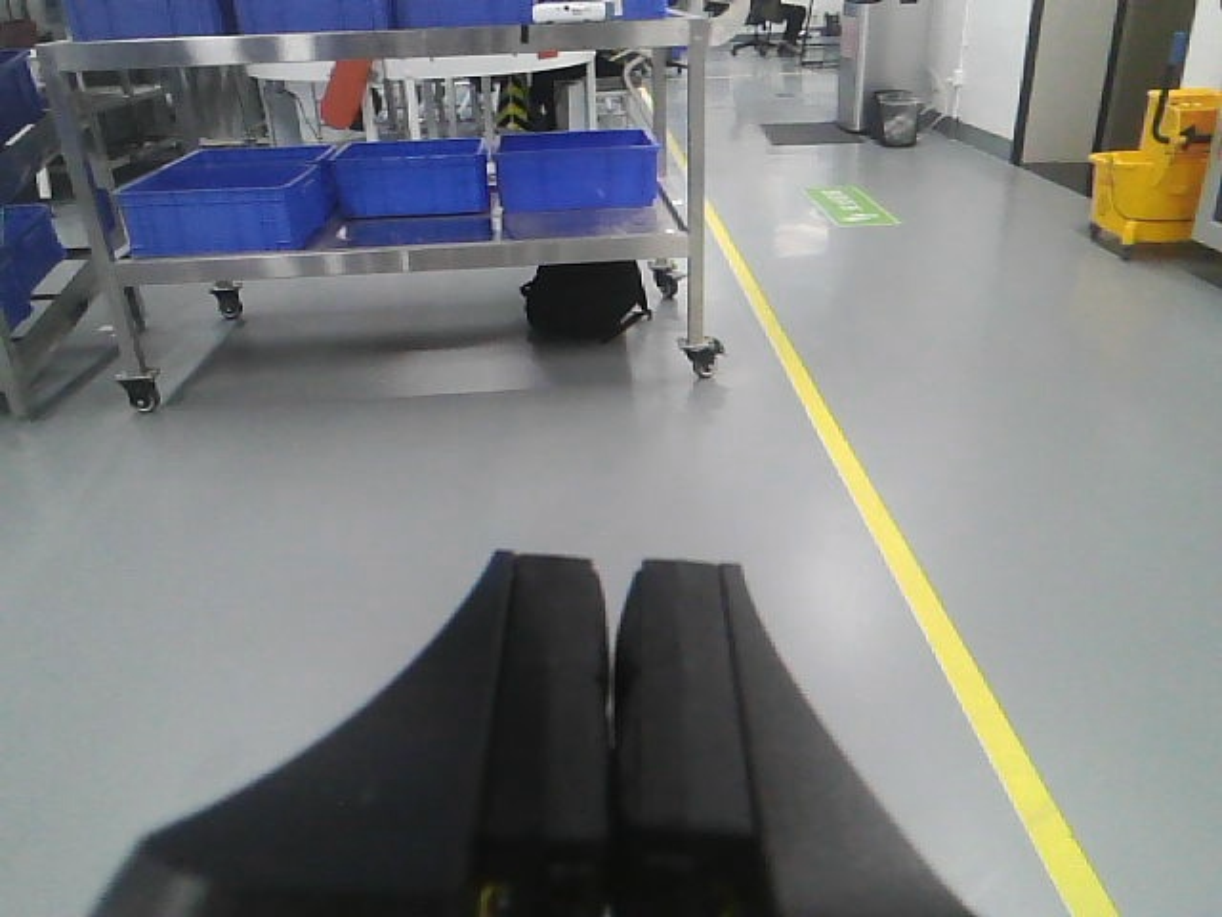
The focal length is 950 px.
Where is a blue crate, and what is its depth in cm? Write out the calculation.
Pixel: (569, 170)
Edges: (497, 173), (658, 167)
Apparent size = √((658 − 497)² + (173 − 167)²) = 161 px
Real size ≈ 43.5 cm
Distance from the camera = focal length × real size ÷ apparent size = 950 × 43.5 ÷ 161 = 256.7 cm
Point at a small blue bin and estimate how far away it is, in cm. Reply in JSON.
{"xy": [31, 249], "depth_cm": 262.4}
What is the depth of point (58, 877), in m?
1.165
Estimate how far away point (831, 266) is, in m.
3.344
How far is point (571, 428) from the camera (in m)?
2.235
